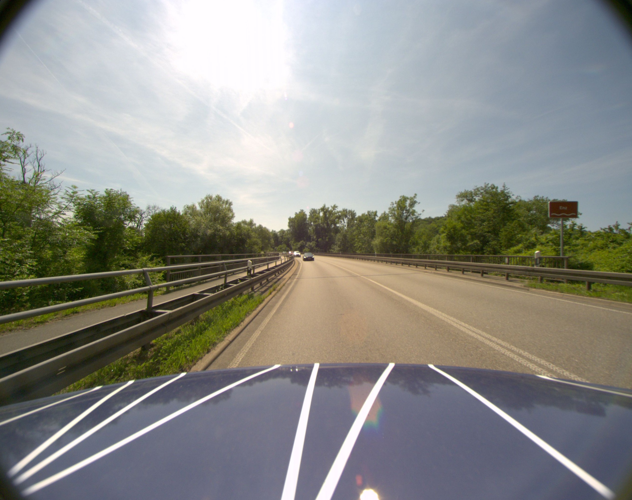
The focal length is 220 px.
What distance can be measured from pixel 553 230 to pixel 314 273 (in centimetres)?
1407

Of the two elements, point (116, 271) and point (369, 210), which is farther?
point (369, 210)

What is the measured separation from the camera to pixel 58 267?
693cm

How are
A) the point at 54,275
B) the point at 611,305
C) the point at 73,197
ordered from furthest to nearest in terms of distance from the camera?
the point at 73,197
the point at 54,275
the point at 611,305

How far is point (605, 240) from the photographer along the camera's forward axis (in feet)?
29.7

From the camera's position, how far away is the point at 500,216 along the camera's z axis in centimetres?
2462

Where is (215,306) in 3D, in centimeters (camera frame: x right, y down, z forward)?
(-209, 110, 454)

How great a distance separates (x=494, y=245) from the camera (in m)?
23.9

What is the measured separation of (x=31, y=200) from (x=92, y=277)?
3.46 metres

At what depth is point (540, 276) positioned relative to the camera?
24.5 feet

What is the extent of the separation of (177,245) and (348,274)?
30.2 m

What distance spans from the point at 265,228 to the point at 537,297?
7597 centimetres

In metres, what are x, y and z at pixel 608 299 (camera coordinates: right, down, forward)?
(7.75, 1.24, 5.89)

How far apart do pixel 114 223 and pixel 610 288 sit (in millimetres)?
16640

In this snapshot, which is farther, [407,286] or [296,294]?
[407,286]

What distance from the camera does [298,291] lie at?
9.52m

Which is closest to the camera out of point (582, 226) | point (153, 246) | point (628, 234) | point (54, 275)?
point (54, 275)

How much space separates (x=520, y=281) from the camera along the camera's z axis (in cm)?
955

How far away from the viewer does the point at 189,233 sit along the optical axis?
3439 centimetres

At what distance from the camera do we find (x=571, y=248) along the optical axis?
9.33 m

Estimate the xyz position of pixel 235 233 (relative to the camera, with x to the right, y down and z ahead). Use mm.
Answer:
(-13896, -3243, 37855)

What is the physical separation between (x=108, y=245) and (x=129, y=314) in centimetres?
627
